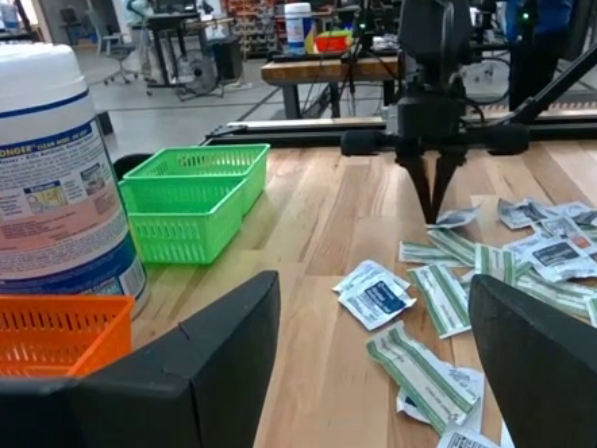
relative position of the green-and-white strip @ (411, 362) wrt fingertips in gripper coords right 3.6 centimetres, then down 13.9 centimetres, then forward 15.6 centimetres
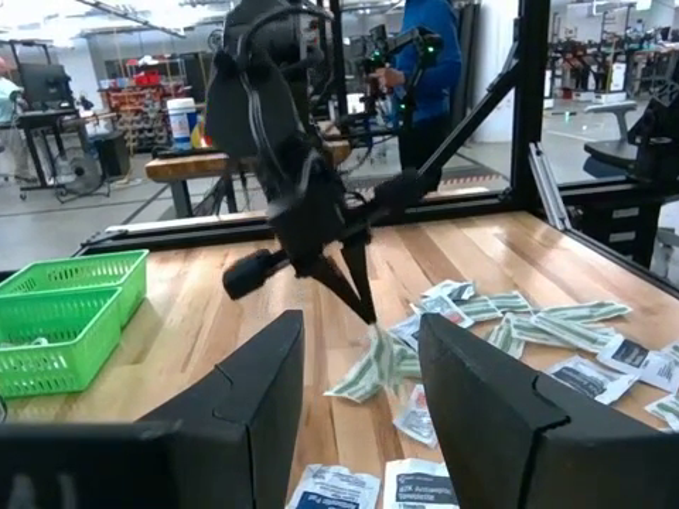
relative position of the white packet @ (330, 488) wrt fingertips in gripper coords left 0.9 centimetres, then down 18.2 centimetres, then forward 12.8 centimetres
